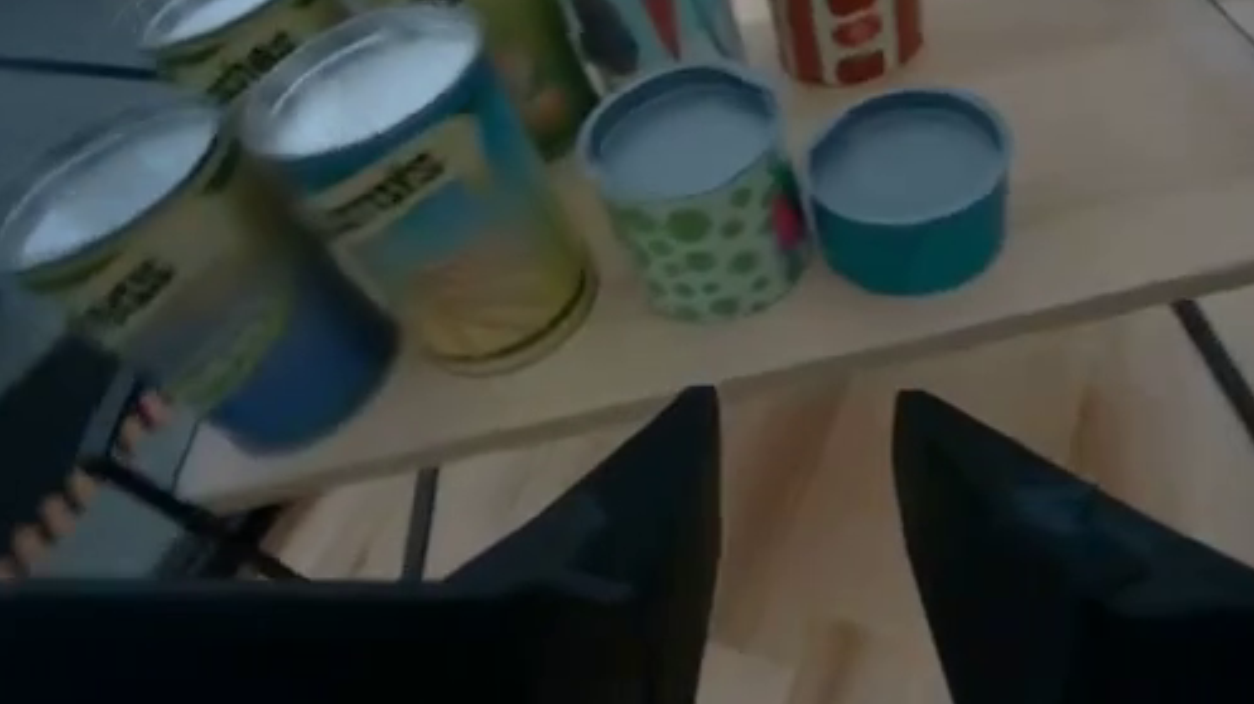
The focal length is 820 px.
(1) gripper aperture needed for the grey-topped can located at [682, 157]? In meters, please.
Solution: Looks like 0.054 m.
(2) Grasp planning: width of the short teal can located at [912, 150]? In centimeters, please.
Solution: roughly 5.9 cm
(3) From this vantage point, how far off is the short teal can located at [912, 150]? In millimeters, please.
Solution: I'd estimate 261 mm.
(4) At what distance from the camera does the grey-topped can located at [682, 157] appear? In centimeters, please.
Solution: 24.5 cm.
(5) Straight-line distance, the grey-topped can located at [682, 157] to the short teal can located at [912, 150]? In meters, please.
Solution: Estimated: 0.074 m.
